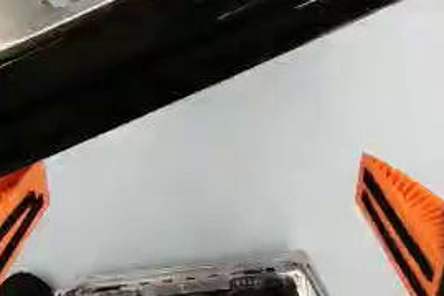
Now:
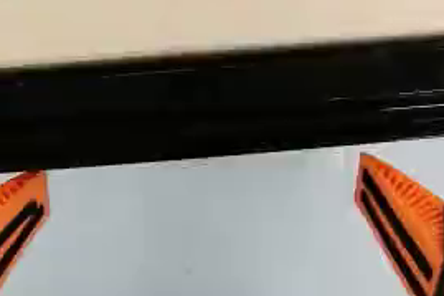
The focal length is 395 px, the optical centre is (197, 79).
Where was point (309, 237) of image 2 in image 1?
[309, 129]
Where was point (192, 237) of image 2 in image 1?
[194, 138]
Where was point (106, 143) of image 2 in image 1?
moved
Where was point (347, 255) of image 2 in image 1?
[347, 144]
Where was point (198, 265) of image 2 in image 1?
[203, 163]
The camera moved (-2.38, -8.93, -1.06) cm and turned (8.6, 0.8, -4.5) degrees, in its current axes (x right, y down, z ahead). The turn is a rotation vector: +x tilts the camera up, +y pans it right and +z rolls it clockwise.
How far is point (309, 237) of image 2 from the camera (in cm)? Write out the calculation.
Same point in image 1: (309, 129)
Lens distortion: small
Without the rotation = (309, 129) rotated by (-8.6, -0.8, 4.5) degrees = (300, 199)
Parallax in y = 199 - 237 = -38 px
Pixels from centre = 199 - 79 = 120 px
Depth = (focal length * move down - pixels from centre * move ahead) / parallax = (395 * (-8.93) - 120 * (-1.06)) / (-38) = (-3527.35 - (-127.2)) / (-38) = -3400.15 / (-38) = 89.5 cm
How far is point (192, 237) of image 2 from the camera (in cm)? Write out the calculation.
Same point in image 1: (194, 138)
Lens distortion: small
Without the rotation = (194, 138) rotated by (-8.6, -0.8, 4.5) degrees = (181, 200)
Parallax in y = 200 - 237 = -37 px
Pixels from centre = 200 - 79 = 121 px
Depth = (focal length * move down - pixels from centre * move ahead) / parallax = (395 * (-8.93) - 121 * (-1.06)) / (-37) = (-3527.35 - (-128.26)) / (-37) = -3399.09 / (-37) = 91.9 cm
